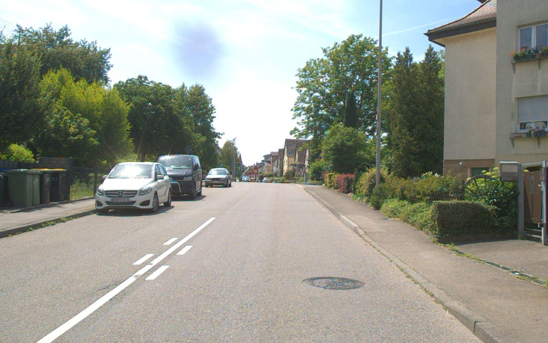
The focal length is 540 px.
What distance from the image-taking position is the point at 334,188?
3380 cm

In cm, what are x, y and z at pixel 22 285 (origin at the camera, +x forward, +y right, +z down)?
(670, -302, 130)

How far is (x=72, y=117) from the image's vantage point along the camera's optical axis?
29.8 meters

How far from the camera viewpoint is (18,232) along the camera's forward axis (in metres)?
12.2

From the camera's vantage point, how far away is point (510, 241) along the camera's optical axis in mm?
10692

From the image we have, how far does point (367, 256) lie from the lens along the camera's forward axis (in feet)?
30.2

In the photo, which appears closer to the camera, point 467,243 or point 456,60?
point 467,243

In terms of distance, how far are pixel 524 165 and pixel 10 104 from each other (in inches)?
606

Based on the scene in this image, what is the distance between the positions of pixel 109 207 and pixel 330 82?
52.5 m

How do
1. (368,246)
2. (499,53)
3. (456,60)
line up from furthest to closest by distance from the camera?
(456,60) → (499,53) → (368,246)

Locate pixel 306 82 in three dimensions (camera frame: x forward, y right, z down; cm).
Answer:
(6497, 395, -1016)

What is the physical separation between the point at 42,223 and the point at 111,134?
23538 millimetres

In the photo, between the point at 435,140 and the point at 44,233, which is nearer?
the point at 44,233

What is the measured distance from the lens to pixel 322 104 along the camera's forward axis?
63961mm

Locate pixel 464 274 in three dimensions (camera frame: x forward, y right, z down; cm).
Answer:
(733, 260, 134)

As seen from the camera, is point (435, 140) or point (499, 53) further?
point (435, 140)

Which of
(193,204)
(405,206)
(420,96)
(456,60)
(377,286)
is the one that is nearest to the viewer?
(377,286)

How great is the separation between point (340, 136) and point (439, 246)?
2859 cm

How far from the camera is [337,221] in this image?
15.1 m

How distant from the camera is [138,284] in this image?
673 centimetres

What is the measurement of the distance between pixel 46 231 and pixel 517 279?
9.98m

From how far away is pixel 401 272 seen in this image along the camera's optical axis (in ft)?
25.4

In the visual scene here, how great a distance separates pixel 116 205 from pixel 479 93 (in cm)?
1797
